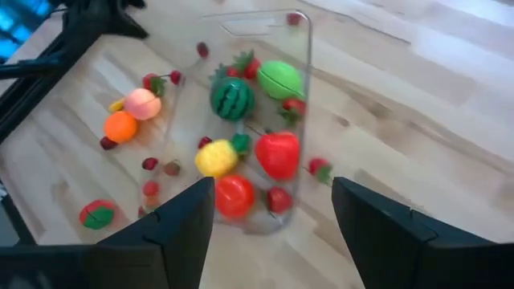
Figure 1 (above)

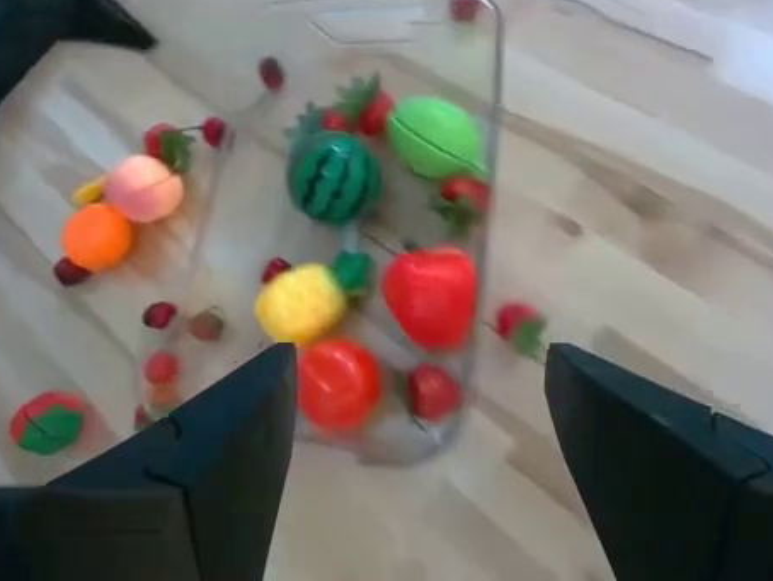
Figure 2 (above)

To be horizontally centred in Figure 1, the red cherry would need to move right.
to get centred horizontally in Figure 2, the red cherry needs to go right.
